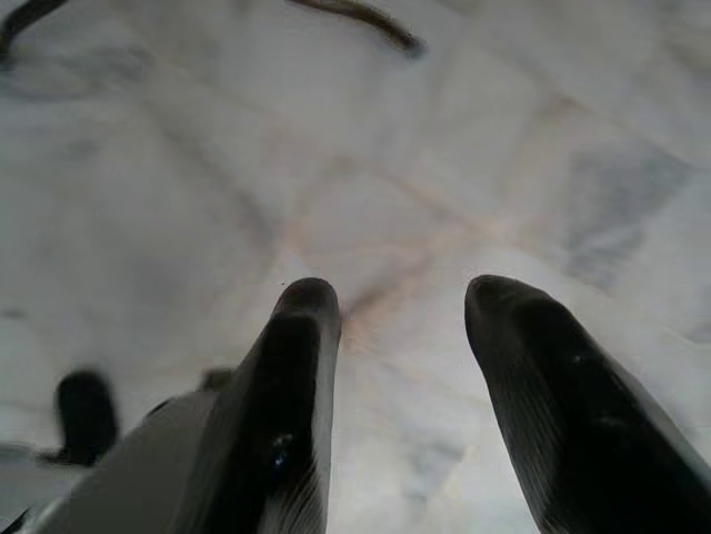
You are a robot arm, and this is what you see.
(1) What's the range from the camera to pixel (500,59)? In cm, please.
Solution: ~78.3 cm
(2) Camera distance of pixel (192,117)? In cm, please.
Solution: ~74.0 cm
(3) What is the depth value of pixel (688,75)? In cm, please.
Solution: ~79.3 cm
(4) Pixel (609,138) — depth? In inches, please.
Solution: ~30.3 in
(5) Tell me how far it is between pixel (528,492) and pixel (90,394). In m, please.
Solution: ~0.668 m
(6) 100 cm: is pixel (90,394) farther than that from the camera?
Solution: no
